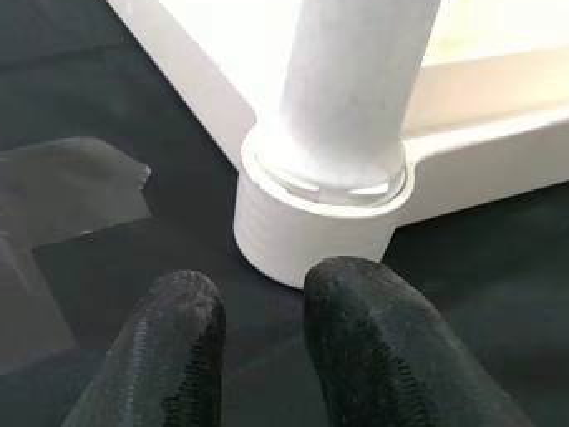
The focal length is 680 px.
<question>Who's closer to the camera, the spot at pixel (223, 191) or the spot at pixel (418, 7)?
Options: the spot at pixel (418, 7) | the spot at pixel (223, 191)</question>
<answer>the spot at pixel (418, 7)</answer>
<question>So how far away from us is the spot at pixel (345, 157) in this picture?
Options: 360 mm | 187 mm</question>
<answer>187 mm</answer>
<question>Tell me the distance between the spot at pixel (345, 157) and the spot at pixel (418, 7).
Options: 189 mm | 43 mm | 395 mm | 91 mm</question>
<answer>43 mm</answer>
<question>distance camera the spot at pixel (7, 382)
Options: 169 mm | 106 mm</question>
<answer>169 mm</answer>
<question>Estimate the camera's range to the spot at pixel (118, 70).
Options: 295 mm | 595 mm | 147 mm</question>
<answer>295 mm</answer>
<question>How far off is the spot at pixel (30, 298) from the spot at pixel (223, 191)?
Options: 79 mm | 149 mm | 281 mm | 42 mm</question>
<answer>79 mm</answer>
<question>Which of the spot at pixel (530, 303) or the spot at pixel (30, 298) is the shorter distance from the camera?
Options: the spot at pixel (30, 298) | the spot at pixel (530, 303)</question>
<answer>the spot at pixel (30, 298)</answer>
